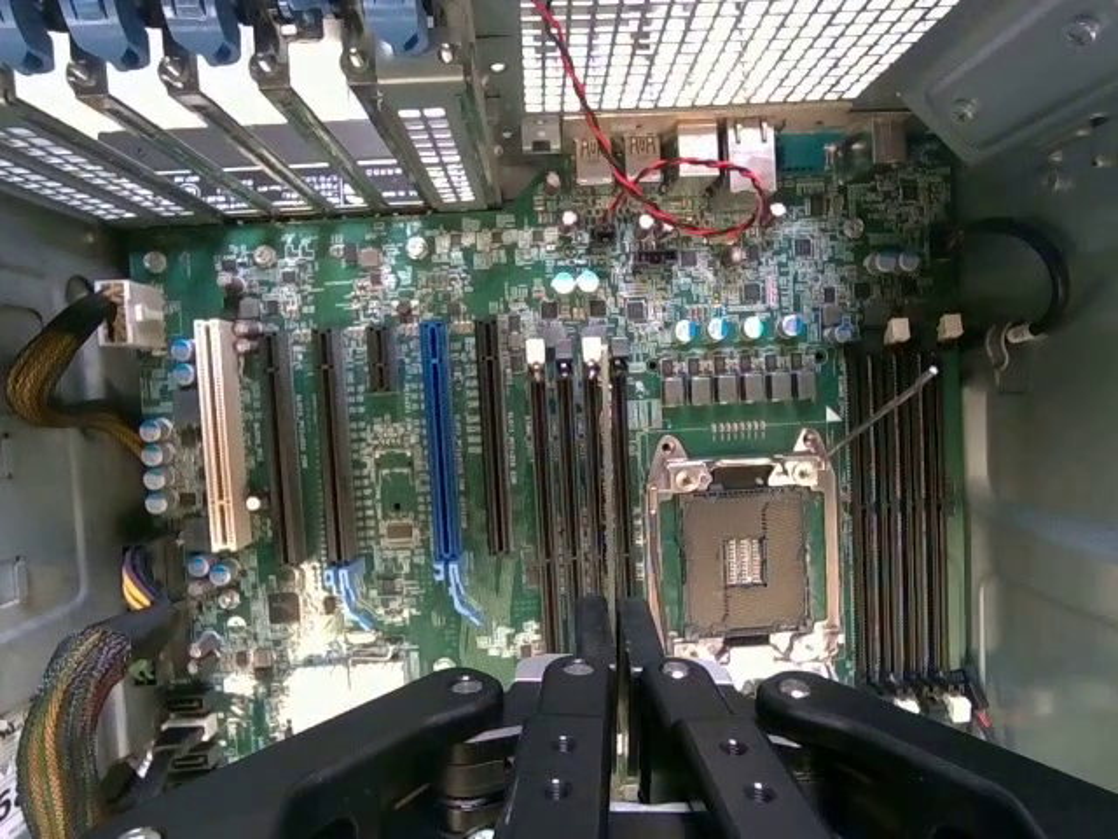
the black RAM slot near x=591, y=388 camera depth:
26.6 centimeters
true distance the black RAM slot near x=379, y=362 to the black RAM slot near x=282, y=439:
4.8 centimeters
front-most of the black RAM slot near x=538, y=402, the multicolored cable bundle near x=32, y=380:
the multicolored cable bundle
